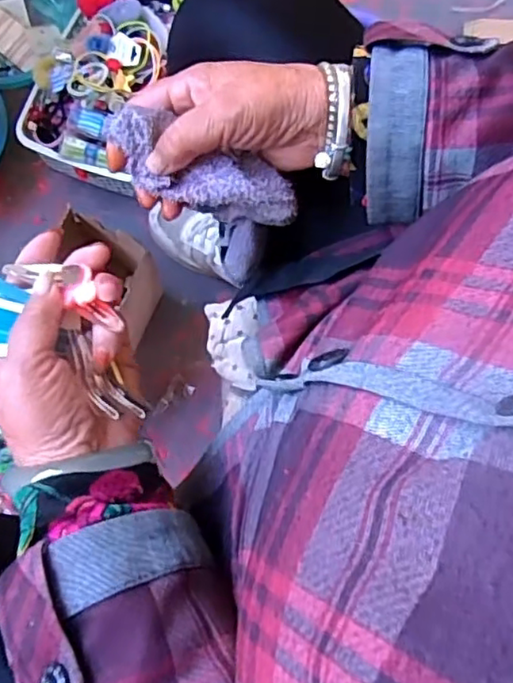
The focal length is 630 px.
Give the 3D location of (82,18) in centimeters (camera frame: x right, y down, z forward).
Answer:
(-23.7, -44.3, 79.2)

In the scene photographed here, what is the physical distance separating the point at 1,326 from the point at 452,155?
0.254m

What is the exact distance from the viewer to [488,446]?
0.590 feet

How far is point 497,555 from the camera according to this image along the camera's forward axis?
0.168 meters

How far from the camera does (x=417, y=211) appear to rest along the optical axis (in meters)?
0.365

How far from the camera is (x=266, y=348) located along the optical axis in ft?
1.097

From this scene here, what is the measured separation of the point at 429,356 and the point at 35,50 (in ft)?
2.859

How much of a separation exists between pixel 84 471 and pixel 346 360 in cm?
13.7

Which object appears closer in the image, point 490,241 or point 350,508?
point 350,508

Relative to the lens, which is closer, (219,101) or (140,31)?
(219,101)

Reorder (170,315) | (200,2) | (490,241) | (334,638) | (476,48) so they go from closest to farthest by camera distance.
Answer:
(334,638) < (490,241) < (476,48) < (200,2) < (170,315)

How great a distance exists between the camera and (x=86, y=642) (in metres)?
0.275

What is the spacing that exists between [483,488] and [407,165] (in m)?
0.211

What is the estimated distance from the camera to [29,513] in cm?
29.2

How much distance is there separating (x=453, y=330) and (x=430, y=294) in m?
0.021

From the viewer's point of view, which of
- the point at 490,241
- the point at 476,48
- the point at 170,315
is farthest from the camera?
the point at 170,315

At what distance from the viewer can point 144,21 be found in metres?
0.709

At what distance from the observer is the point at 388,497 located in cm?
19.3

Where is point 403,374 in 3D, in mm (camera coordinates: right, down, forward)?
(46, 9, 212)

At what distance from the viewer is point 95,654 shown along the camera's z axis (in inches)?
10.76

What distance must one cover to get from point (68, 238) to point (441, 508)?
2.098 ft

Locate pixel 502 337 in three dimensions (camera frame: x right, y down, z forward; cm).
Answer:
(7.4, -0.3, 20.3)

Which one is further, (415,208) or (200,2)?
(200,2)
